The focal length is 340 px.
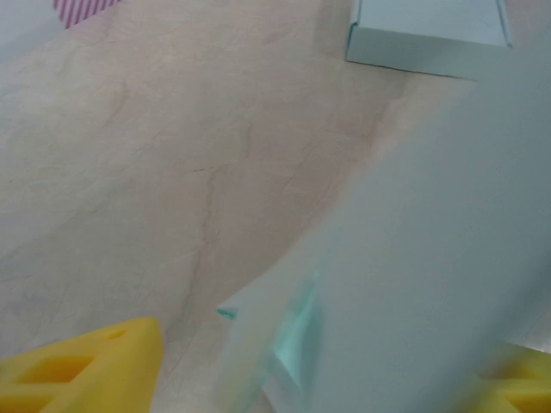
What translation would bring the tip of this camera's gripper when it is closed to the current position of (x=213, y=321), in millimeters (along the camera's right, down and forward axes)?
(-41, 44, 143)

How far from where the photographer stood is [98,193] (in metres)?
0.282

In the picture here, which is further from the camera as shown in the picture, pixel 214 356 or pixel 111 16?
pixel 111 16

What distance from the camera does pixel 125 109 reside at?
326 millimetres

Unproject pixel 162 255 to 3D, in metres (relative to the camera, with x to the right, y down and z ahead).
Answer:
(-0.082, 0.036, 0.257)

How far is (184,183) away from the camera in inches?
11.32

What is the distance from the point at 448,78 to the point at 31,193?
0.414 meters

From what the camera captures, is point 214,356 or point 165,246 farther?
point 165,246

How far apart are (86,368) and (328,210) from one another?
23.0 centimetres

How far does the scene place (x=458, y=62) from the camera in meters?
0.338

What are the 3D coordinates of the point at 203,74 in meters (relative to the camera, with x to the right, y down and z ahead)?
(-0.070, -0.139, 0.351)

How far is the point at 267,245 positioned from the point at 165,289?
81mm

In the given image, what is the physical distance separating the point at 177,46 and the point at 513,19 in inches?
15.76

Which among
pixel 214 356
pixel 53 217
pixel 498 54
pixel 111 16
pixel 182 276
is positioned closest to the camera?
pixel 214 356

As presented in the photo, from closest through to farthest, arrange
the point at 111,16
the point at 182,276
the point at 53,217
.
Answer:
the point at 182,276 → the point at 53,217 → the point at 111,16

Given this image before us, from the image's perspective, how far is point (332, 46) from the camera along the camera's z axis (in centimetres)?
37.5

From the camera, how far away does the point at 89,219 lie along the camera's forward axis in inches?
10.63

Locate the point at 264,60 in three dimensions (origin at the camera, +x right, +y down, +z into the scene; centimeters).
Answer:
(-0.6, -15.8, 36.2)

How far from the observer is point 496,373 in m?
0.066

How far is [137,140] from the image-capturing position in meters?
0.308

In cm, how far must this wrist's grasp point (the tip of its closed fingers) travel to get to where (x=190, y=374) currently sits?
15.6

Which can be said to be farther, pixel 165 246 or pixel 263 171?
pixel 263 171

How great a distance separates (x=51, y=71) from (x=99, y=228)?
0.658 feet

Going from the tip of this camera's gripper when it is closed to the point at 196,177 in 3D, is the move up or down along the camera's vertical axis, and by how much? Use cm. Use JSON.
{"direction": "up", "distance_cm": 6.1}

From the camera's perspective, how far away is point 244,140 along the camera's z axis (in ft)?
1.019

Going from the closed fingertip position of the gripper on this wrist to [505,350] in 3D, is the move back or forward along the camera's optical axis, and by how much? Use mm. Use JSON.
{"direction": "back", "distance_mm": 24}

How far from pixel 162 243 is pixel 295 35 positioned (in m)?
0.279
